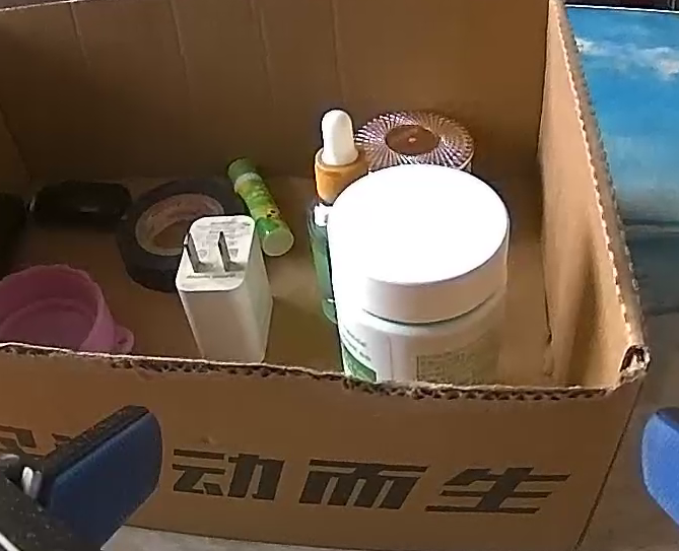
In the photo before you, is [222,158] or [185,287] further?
[222,158]

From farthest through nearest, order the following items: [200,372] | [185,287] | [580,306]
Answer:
[185,287] → [580,306] → [200,372]

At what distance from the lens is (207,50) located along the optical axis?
1.222 feet

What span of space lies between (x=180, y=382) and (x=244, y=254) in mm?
122

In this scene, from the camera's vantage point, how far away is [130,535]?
0.907 feet

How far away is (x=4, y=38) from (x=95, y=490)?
35.0 centimetres

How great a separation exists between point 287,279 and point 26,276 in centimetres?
12.8

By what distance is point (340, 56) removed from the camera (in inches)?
14.36

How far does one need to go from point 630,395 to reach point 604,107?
0.325 meters

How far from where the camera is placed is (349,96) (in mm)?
380

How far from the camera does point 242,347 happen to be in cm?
31.9

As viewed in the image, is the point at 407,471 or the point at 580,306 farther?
the point at 580,306

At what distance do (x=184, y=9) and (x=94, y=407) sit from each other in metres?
0.226

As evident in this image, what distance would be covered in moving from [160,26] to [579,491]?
0.294 metres

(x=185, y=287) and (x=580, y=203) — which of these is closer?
(x=580, y=203)

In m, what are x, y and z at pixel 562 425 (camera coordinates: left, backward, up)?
(-0.056, -0.185, -0.039)

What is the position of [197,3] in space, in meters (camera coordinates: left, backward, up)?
(0.072, -0.355, 0.133)

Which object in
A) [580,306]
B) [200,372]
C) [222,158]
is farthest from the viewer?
[222,158]

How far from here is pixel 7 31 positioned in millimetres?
373

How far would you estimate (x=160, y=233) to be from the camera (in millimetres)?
384

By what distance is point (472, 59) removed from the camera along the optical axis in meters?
0.355

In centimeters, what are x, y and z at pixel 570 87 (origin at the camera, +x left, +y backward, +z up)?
(-8.6, -27.0, 7.0)

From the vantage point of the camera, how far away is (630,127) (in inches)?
17.15
